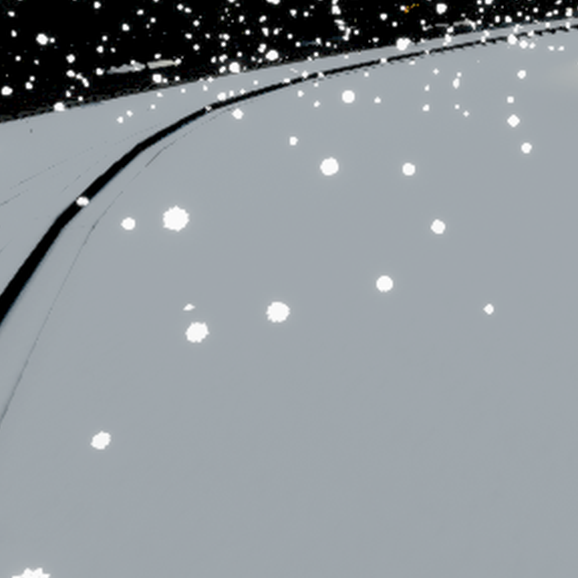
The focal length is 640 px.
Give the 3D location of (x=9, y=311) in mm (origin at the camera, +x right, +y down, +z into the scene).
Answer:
(-2618, 130, 7158)

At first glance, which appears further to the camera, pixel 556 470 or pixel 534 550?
pixel 556 470

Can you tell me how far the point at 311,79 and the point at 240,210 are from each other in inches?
652

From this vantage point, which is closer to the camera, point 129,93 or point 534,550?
point 534,550

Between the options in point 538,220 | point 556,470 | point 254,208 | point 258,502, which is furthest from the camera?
point 254,208

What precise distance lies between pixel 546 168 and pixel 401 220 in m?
2.70

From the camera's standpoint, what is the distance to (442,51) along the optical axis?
28902 mm

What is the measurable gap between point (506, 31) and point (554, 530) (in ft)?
117

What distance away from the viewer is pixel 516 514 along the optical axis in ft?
11.0

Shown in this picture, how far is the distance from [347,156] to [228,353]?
6.70 m

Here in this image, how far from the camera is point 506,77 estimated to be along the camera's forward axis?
18185 millimetres

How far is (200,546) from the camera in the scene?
3.71 metres

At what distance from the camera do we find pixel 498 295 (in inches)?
216

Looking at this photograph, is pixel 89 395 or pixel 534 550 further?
pixel 89 395

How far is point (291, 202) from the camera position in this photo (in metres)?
9.23

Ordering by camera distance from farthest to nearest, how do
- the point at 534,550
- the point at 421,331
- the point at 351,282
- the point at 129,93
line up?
the point at 129,93
the point at 351,282
the point at 421,331
the point at 534,550

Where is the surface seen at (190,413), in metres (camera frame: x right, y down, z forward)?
(-0.61, 0.81, 4.85)

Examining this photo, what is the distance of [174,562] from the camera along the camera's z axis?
3.65m

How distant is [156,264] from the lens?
7.78m

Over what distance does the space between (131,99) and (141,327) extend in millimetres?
18921

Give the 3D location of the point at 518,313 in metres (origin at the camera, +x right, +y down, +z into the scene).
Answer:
(1.88, 0.20, 5.12)

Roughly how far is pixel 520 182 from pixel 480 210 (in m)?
1.20

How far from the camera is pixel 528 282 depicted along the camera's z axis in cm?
557
